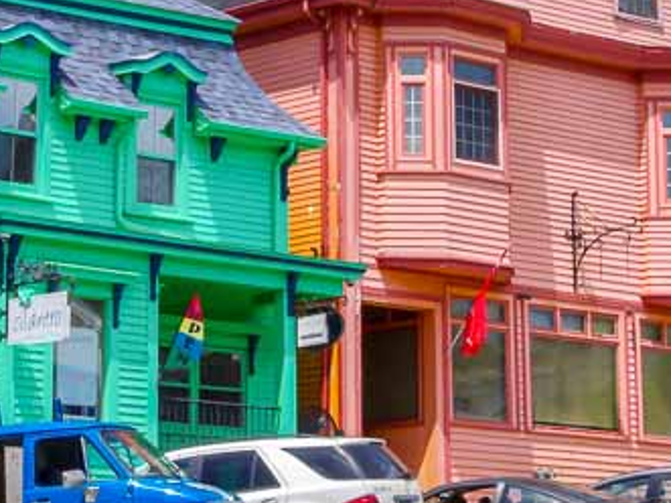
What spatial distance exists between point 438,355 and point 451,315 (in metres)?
0.67

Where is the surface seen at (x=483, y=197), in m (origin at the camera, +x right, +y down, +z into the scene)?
(2.18, -0.80, 36.14)

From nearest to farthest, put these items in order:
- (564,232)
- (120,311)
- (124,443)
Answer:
1. (124,443)
2. (120,311)
3. (564,232)

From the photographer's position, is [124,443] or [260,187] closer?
[124,443]

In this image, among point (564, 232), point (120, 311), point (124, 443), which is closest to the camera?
point (124, 443)

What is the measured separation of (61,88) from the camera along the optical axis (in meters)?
32.6

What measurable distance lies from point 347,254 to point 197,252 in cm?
372

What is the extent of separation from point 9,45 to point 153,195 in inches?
123

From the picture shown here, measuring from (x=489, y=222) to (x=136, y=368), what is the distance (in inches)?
282

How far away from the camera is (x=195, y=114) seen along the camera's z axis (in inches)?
1343

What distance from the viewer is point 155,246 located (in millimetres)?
31382

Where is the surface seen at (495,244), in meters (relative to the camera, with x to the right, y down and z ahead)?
(2.36, -0.11, 36.18)

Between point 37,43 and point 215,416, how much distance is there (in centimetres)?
566

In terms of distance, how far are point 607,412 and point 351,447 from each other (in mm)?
13845

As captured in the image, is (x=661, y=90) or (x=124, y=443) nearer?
(x=124, y=443)

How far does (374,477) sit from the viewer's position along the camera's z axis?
81.5 ft

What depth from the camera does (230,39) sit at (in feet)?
116

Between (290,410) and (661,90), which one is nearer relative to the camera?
(290,410)

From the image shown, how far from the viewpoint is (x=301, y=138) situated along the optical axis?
3475 centimetres

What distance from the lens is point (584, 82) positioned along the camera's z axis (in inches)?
1526

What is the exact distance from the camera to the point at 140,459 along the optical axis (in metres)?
23.7

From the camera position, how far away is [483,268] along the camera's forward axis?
118 feet

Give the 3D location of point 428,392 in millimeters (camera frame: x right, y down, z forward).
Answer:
(1356, 2054, 35868)
